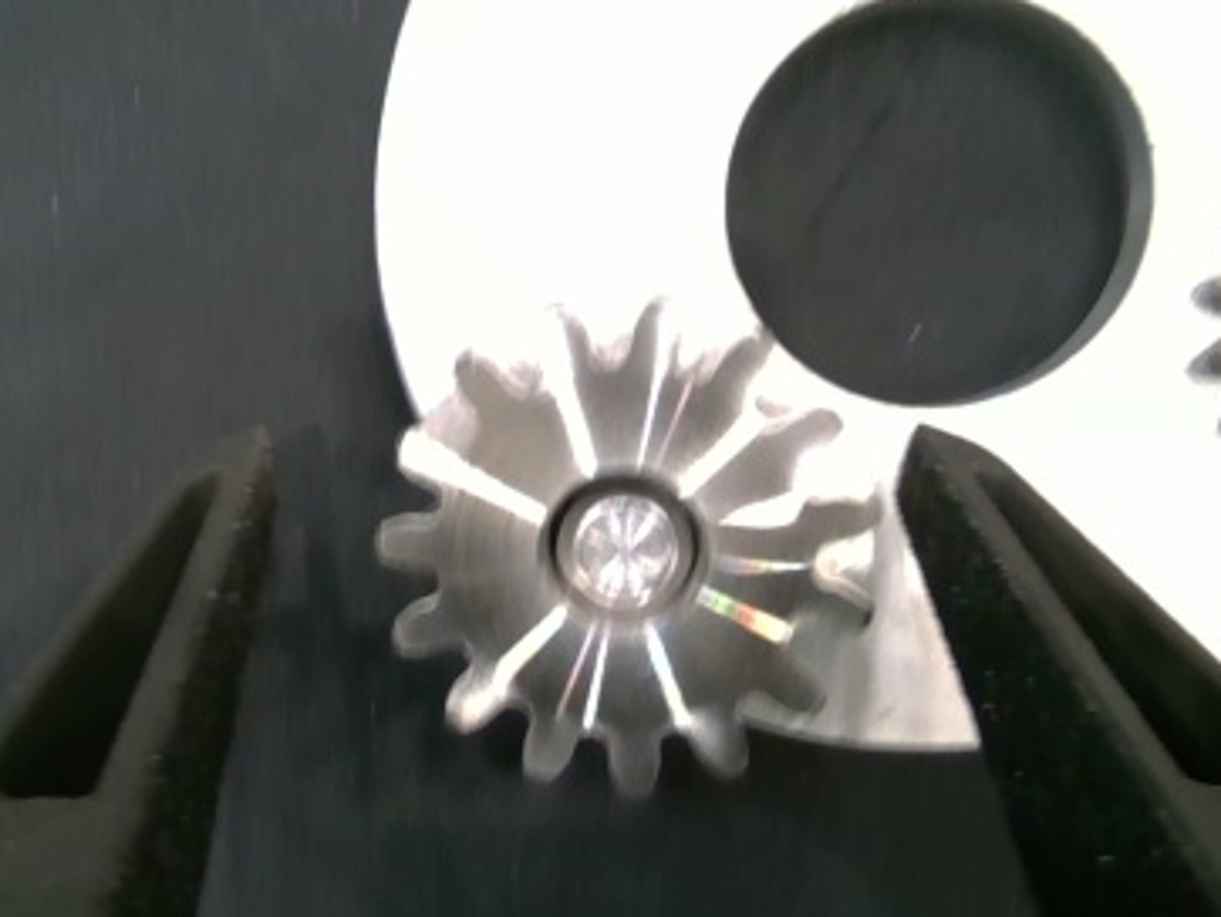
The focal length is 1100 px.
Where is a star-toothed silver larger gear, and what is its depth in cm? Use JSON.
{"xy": [625, 530], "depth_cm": 10.8}
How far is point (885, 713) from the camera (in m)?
0.137
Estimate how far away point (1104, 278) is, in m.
0.136
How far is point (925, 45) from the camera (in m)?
0.135
